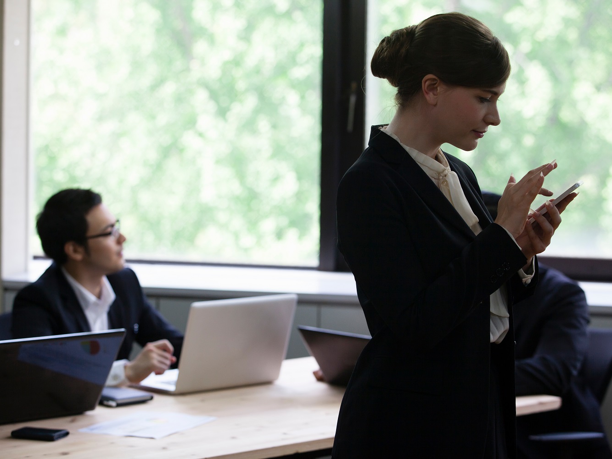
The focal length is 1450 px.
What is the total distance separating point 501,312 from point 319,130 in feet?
17.3

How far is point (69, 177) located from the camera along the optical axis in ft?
27.4

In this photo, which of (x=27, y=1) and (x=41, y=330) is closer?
(x=41, y=330)

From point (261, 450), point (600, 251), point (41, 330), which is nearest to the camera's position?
point (261, 450)

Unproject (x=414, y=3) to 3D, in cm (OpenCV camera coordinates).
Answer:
(55, -115, 737)

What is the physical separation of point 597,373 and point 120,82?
3803mm

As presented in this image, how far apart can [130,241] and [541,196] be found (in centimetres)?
271

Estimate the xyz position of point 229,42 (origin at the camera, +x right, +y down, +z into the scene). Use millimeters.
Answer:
(-415, -1012, 7852)

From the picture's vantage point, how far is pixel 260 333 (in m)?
4.48

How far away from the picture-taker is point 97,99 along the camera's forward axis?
819cm

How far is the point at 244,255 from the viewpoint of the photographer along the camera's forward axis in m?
8.09

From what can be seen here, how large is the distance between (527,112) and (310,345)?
2.89 m

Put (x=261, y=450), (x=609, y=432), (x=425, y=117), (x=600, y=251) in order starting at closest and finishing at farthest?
(x=425, y=117) < (x=261, y=450) < (x=609, y=432) < (x=600, y=251)

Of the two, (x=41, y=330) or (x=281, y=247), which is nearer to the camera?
(x=41, y=330)

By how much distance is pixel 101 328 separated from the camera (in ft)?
17.1

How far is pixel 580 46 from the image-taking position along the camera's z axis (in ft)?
22.9

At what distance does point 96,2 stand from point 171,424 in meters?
4.77

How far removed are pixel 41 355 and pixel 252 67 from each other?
14.2ft

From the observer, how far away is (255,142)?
25.8 feet

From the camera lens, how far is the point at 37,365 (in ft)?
12.1

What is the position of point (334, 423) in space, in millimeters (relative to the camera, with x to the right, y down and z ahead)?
(74, 514, 3848)

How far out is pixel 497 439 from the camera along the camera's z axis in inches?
101

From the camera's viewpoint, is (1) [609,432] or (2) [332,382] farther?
(1) [609,432]
